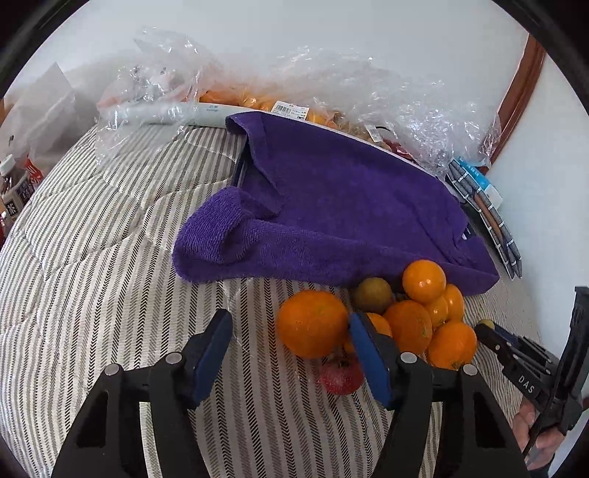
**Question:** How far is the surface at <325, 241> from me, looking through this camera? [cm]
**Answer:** Close to 13.6 centimeters.

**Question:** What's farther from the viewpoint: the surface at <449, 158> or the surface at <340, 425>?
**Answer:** The surface at <449, 158> is deeper.

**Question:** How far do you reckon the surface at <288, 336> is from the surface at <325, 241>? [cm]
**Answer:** Straight line: 6.0 centimeters.

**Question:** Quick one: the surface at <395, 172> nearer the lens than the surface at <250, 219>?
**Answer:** No.

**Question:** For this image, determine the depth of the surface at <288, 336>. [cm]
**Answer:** I'd say 11.2 centimeters.

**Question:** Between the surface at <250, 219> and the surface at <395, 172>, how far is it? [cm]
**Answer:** Straight line: 27.3 centimeters.

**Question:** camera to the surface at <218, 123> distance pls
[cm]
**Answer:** 25.5 centimeters from the camera.

